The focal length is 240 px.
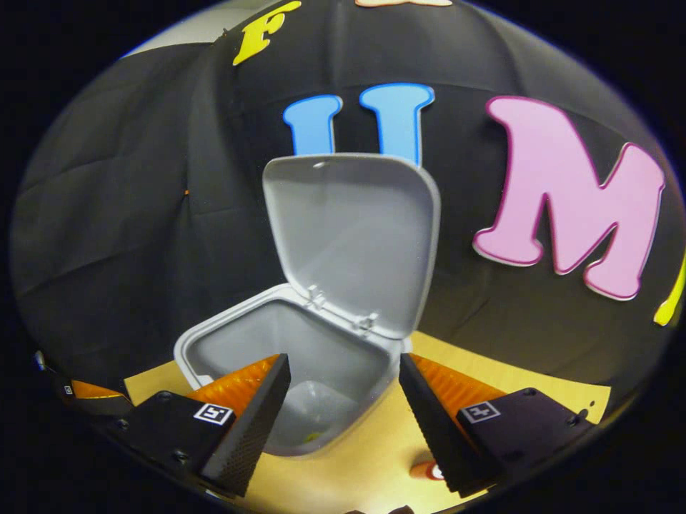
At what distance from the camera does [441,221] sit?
36.3 cm

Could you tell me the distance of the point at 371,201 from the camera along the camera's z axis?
17.2cm

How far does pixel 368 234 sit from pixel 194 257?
2.338ft

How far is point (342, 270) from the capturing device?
0.769 ft

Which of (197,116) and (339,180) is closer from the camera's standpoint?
(339,180)

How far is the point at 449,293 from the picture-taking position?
1.407 feet

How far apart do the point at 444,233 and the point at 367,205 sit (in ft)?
0.83

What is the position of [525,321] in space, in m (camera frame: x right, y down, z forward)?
(0.376, 0.145, 0.331)

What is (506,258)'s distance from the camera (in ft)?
1.02

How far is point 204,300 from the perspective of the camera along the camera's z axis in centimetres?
78.6

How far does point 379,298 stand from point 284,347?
22.1 cm

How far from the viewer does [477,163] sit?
0.888 ft

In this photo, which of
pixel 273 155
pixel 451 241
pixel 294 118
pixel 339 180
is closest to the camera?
pixel 339 180

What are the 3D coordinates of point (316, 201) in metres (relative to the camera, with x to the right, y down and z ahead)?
(-0.026, -0.061, 0.213)

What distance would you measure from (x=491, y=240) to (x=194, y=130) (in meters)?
0.74

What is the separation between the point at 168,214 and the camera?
21.65 inches

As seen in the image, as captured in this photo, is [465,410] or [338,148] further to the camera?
[338,148]

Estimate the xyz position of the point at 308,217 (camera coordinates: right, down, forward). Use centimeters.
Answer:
(-3.6, -4.8, 23.2)

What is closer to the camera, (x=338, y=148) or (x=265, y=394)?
(x=265, y=394)

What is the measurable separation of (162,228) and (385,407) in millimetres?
865

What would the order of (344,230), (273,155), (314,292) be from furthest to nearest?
(273,155) > (314,292) > (344,230)

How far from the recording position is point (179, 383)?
390 millimetres

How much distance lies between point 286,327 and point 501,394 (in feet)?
1.00
